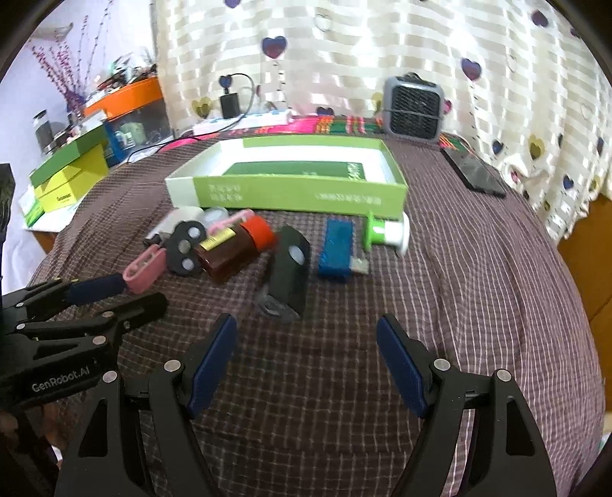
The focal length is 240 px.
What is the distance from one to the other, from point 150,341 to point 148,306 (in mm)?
34

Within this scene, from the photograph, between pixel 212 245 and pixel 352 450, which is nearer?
pixel 352 450

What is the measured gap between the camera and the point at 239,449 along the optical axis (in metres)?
0.086

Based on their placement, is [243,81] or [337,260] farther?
[243,81]

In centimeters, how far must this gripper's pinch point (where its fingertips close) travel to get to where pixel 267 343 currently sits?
2.8

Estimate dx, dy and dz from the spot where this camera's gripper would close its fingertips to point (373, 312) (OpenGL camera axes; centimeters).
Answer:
(4.3, 0.1, -1.4)

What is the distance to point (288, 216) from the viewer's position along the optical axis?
0.216m

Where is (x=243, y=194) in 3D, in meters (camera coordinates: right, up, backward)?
(-0.057, 0.058, -0.209)

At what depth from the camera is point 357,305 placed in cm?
14.8

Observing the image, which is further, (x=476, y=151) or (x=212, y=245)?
(x=476, y=151)

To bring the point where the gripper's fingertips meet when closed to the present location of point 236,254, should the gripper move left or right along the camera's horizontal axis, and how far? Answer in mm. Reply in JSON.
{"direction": "left", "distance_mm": 48}

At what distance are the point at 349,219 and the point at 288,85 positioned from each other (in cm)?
49.3

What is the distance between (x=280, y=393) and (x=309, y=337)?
3.8cm

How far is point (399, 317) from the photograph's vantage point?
138 mm

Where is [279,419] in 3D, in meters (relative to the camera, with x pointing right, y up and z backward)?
(-0.013, -0.084, -0.100)

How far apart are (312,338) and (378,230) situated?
0.090 metres

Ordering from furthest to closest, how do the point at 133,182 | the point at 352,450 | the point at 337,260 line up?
the point at 133,182
the point at 337,260
the point at 352,450

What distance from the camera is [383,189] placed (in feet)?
0.612

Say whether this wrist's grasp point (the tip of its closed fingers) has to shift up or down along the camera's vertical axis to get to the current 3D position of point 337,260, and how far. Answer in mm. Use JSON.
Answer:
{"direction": "up", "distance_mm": 34}

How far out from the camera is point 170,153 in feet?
1.178

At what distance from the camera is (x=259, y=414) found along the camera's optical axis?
102 millimetres

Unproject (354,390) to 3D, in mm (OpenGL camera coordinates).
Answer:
(27, -72, -109)

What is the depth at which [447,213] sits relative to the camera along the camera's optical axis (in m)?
0.215

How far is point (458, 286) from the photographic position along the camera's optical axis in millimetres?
146

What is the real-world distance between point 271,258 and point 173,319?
0.083 m

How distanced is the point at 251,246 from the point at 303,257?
0.038 meters

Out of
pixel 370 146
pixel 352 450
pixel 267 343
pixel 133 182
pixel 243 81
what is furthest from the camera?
pixel 243 81
